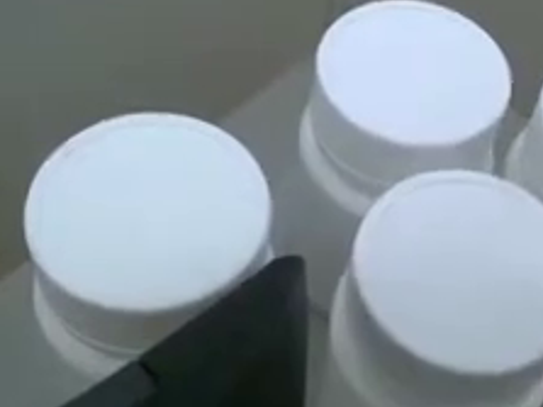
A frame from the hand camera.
depth at the point at <230, 171> - 11.9 centimeters
distance from camera to the point at <273, 330> - 8.8 centimeters
distance the point at <476, 405> to the point at <273, 330> - 3.8 centimeters
Distance (the point at <536, 254>, the point at <169, 300>) - 5.1 centimeters
camera range to the point at <169, 300> - 10.9 centimeters
est. distance the point at <325, 193> to the point at <527, 184> - 3.8 centimeters
closer to viewer the point at <476, 405> vs the point at <527, 184> - The point at <476, 405>
